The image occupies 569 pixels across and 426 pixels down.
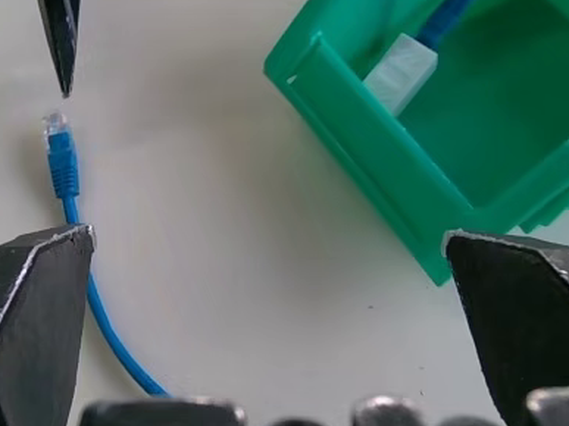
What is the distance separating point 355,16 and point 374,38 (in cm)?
2.3

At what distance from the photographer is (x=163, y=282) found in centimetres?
23.3

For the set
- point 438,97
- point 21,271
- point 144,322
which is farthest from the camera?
point 438,97

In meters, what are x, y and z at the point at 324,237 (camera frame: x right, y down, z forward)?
(0.016, 0.010, 0.251)

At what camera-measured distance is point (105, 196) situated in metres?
0.248

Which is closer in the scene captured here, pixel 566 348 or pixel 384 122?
pixel 566 348

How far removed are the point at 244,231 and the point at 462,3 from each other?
0.139 metres

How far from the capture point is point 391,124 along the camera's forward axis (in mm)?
230

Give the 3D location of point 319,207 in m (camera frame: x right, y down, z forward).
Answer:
(0.015, -0.002, 0.258)

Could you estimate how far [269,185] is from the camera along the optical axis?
0.854ft

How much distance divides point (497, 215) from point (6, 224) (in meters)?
0.193

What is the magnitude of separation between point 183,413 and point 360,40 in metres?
0.227

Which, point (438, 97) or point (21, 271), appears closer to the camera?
point (21, 271)

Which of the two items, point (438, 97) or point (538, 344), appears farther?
point (438, 97)

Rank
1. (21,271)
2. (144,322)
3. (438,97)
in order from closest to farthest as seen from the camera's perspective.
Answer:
(21,271) < (144,322) < (438,97)

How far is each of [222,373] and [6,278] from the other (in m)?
0.160

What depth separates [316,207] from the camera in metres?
0.258

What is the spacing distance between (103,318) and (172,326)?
27 mm

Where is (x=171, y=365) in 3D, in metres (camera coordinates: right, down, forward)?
(-0.043, 0.058, 0.218)

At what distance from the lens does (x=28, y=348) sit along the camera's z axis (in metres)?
0.066

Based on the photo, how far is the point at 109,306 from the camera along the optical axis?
8.92 inches

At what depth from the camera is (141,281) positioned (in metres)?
0.232

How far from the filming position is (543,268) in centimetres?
7.7
